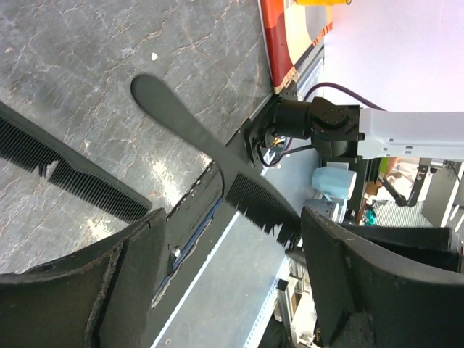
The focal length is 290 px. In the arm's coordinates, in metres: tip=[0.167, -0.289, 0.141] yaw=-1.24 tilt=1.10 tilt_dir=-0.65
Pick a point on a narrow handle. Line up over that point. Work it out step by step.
Narrow handle: at (199, 135)
Spot straight below the gripper: (83, 168)
Gap right in the image ≈ 0.027 m
Gap up in the image ≈ 0.030 m
Image right, in the arm's axes = (cos(yaw), sin(yaw)) = (cos(-1.24), sin(-1.24)) = (0.325, -0.946)
Image up, in the arm's axes = (-sin(yaw), cos(yaw)) = (0.946, 0.325)
Move = gap right · image right + gap up · image up = 0.027 · (0.325, -0.946) + 0.030 · (0.946, 0.325) = (0.037, -0.016) m
New position = tip + move = (0.167, -0.289) + (0.037, -0.016) = (0.204, -0.305) m
Length of the move = √(0.037² + (-0.016)²) = 0.040 m
Lined up already (within 0.02 m)? 0.040 ≥ 0.02, so no
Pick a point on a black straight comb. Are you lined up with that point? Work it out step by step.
Black straight comb: at (249, 192)
Spot straight below the gripper: (83, 168)
Gap right in the image ≈ 0.062 m
Gap up in the image ≈ -0.018 m
Image right, in the arm's axes = (cos(yaw), sin(yaw)) = (cos(-1.24), sin(-1.24)) = (0.325, -0.946)
Image up, in the arm's axes = (-sin(yaw), cos(yaw)) = (0.946, 0.325)
Move = gap right · image right + gap up · image up = 0.062 · (0.325, -0.946) + (-0.018) · (0.946, 0.325) = (0.003, -0.065) m
New position = tip + move = (0.167, -0.289) + (0.003, -0.065) = (0.170, -0.354) m
Length of the move = √(0.003² + (-0.065)²) = 0.065 m
Lined up (within 0.02 m)? 0.065 ≥ 0.02, so no
